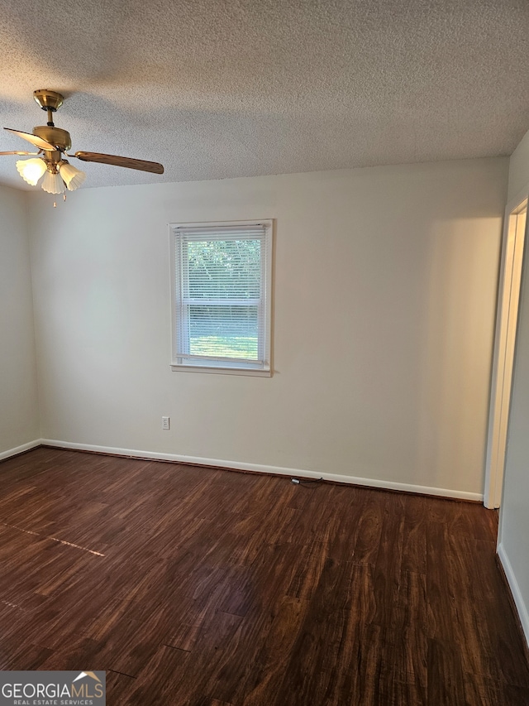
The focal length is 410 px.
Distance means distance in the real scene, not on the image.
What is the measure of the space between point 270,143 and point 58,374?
305 centimetres

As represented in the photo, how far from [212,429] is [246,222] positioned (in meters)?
1.85

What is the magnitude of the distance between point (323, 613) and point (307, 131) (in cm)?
262

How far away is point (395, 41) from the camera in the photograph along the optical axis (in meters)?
1.54

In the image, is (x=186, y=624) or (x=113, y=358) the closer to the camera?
(x=186, y=624)

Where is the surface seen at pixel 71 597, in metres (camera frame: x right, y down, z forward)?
(-0.98, 1.24, 2.09)

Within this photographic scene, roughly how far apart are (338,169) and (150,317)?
2.06m

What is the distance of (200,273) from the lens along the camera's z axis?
11.8 feet

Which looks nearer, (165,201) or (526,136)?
(526,136)

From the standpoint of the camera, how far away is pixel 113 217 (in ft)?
12.4

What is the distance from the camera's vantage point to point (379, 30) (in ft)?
4.85

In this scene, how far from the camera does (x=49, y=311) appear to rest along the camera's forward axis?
4.09m

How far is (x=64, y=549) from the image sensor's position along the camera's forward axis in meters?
2.49

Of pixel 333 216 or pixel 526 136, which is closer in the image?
pixel 526 136

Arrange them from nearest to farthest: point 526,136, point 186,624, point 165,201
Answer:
point 186,624 → point 526,136 → point 165,201

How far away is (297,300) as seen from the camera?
11.1 ft

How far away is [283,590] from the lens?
2.15 metres

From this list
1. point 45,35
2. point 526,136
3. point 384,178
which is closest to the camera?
point 45,35

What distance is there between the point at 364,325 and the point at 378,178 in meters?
1.11

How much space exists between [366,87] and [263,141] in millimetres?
865

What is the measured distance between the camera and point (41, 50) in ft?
5.32

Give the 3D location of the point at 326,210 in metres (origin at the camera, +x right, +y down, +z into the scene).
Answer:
(0.49, -1.12, 3.23)

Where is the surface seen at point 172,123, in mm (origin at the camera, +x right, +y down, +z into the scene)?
(-524, -1302, 2330)
